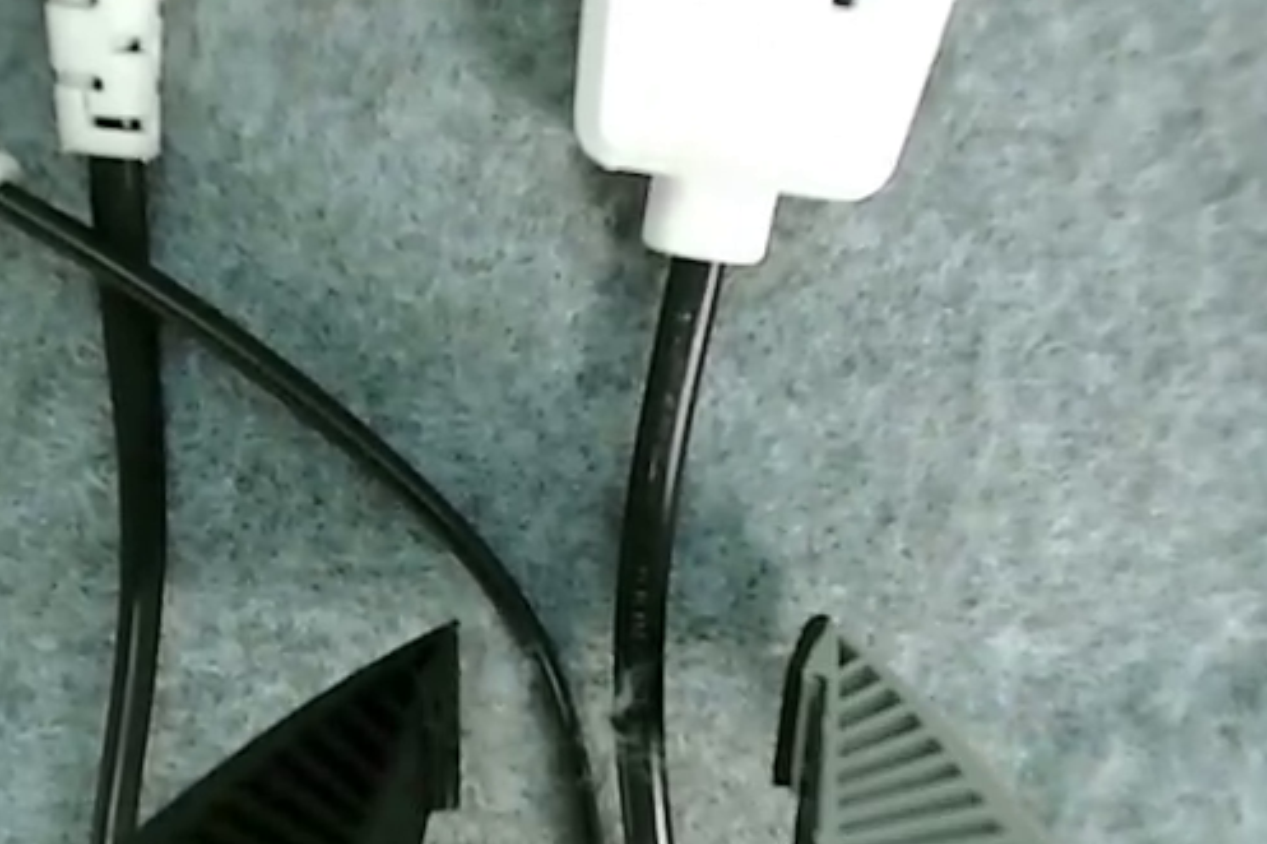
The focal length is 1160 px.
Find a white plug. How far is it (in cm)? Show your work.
Position in the image: (763, 19)
Edges: (579, 72), (929, 72)
Size in pixels = 929 − 579 = 350 px
Actual size ≈ 2.9 cm
Depth = focal length × actual size ÷ size in pixels = 1160 × 2.9 ÷ 350 = 9.6 cm
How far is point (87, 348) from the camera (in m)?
0.129
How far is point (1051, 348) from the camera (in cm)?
11.9
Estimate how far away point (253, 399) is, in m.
0.128
